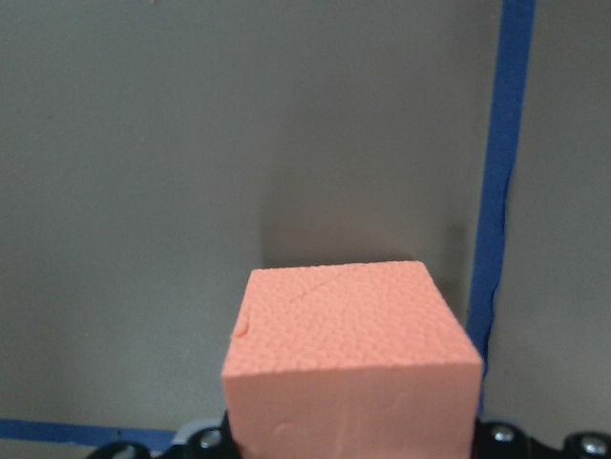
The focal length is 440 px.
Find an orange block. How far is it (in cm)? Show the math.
Position in the image: (353, 363)
Opposite edges: (225, 360), (479, 360)
Size in the image = 479 − 225 = 254 px
Actual size ≈ 5.9 cm
Distance = focal length × actual size / size in the image = 440 × 5.9 / 254 = 10.2 cm
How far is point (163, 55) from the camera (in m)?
0.15
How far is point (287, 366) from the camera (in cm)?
10.1
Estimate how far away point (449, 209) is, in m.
0.15
